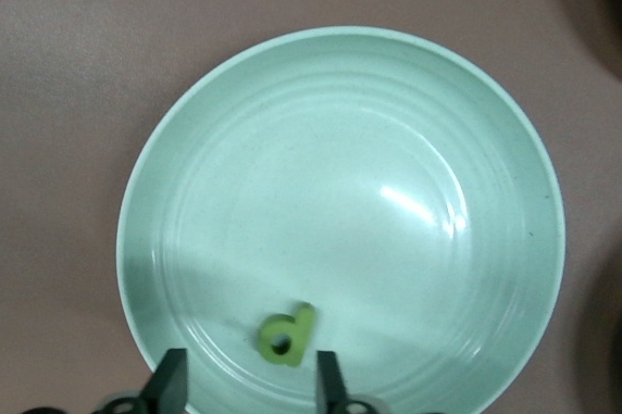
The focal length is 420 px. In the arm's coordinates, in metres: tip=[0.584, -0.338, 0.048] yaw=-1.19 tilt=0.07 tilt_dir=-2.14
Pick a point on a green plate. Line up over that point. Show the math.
Green plate: pixel (362, 178)
Going straight down, the gripper lands at: (253, 335)
Gap right in the image: about 0.055 m
Gap up in the image: about 0.077 m
Image right, in the arm's axes = (cos(yaw), sin(yaw)) = (cos(-1.19), sin(-1.19)) = (0.372, -0.928)
Image up, in the arm's axes = (-sin(yaw), cos(yaw)) = (0.928, 0.372)
Move = gap right * image right + gap up * image up = 0.055 * (0.372, -0.928) + 0.077 * (0.928, 0.372) = (0.092, -0.022) m
Target = tip + move = (0.584, -0.338) + (0.092, -0.022) = (0.676, -0.360) m
Length of the move = sqrt(0.092^2 + (-0.022)^2) = 0.095 m
Already lined up (within 0.02 m)? 0.095 >= 0.02, so no
